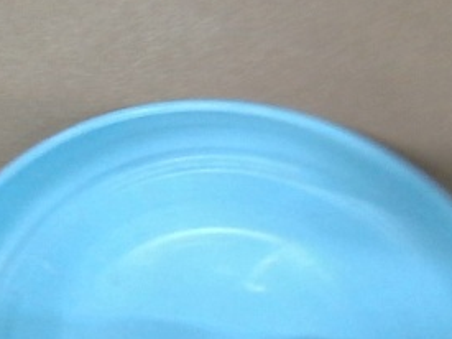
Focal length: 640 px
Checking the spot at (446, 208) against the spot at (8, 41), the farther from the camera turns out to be the spot at (8, 41).
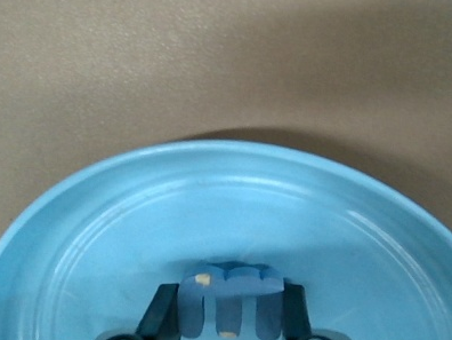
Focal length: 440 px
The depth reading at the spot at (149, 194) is 15.8 cm.
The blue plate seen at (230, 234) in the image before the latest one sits 20.2 cm from the camera.
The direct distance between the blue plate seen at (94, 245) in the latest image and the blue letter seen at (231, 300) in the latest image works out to 5.9 cm.
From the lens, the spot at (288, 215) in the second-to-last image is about 19.6 cm away.
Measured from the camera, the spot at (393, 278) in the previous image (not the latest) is 19.0 cm away.
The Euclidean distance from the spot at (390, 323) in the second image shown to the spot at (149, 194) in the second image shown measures 9.8 cm.
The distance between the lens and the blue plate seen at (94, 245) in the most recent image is 17.1 cm.
